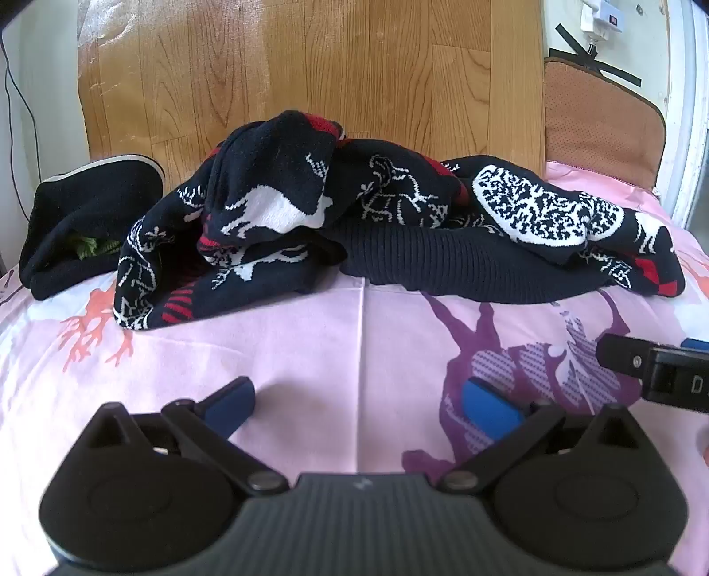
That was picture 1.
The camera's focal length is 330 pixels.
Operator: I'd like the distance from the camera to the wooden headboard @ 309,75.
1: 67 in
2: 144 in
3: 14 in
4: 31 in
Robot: 3
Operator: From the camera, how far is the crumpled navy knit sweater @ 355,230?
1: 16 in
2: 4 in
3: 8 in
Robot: 3
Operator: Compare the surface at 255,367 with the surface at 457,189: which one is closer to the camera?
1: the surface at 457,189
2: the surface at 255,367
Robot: 2
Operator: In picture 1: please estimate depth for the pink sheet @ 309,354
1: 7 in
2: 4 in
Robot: 1
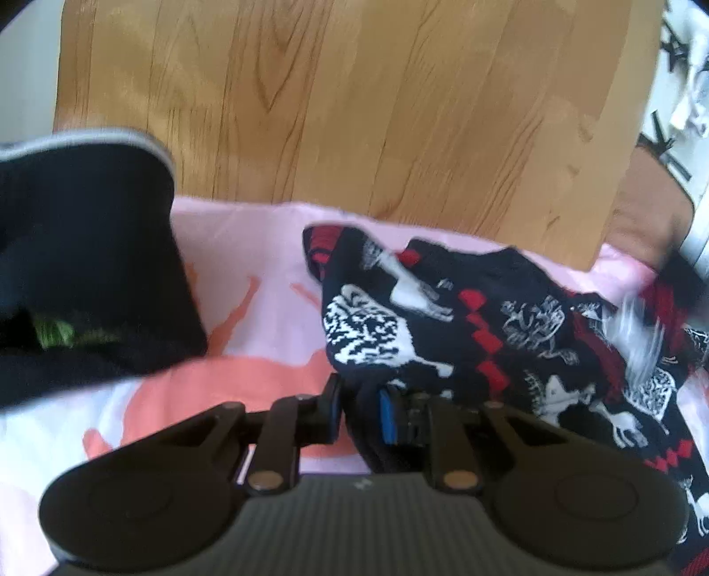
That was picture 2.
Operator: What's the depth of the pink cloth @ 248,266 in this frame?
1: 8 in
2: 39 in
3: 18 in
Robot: 1
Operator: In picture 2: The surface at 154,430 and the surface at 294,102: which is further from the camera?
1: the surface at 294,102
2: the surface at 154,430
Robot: 1
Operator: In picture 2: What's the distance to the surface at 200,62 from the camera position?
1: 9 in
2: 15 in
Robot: 1
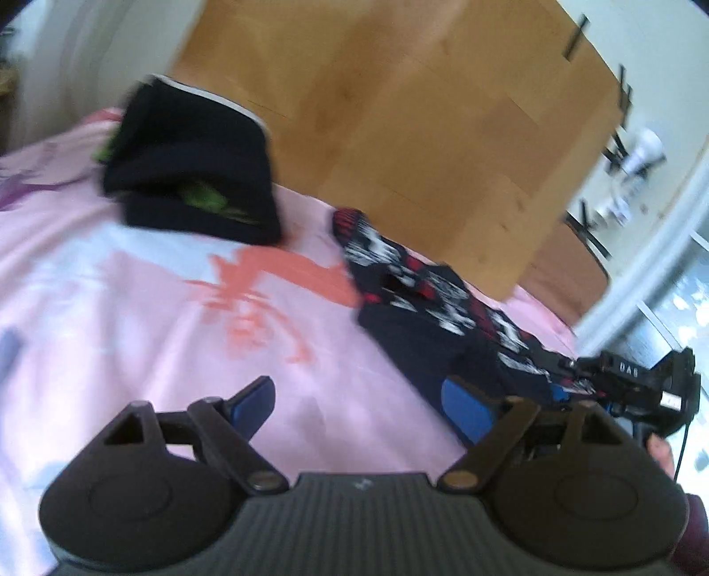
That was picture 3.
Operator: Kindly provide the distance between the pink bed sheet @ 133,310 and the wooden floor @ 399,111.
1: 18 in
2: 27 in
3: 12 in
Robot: 1
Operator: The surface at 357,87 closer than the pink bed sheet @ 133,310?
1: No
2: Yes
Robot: 1
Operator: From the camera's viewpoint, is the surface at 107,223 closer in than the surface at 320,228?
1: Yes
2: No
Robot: 1
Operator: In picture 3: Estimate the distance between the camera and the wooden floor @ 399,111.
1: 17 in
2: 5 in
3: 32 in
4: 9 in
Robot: 1
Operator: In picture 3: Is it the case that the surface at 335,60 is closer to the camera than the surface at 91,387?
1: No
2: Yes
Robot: 1
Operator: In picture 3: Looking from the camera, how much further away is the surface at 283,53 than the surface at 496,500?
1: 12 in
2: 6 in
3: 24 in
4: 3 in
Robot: 1
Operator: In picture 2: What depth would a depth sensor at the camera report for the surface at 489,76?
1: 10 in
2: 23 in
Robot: 1
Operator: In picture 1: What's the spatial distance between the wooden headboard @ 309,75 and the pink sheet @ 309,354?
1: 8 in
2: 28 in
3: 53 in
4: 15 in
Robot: 4
